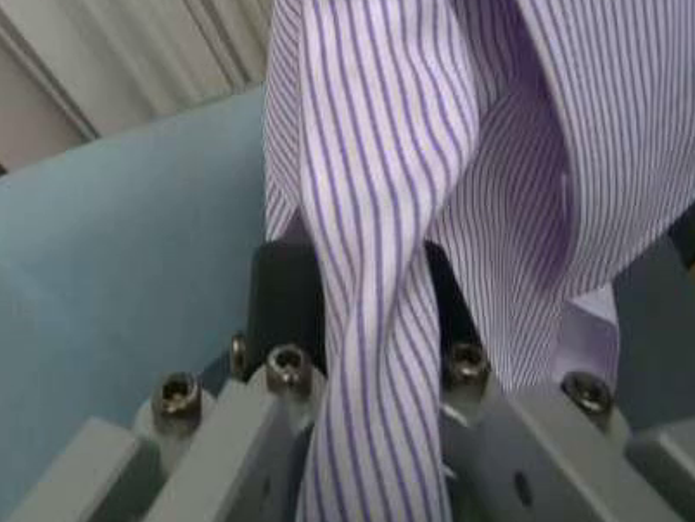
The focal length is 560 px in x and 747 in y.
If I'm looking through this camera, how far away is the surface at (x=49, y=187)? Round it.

It's roughly 23 inches from the lens.

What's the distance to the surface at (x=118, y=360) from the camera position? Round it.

The depth is 26 inches.

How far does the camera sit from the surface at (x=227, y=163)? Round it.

Close to 24 inches.

